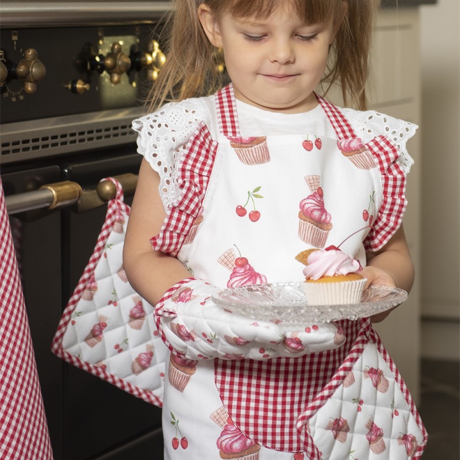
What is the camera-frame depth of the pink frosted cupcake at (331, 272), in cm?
138.6
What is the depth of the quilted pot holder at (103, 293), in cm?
164.1
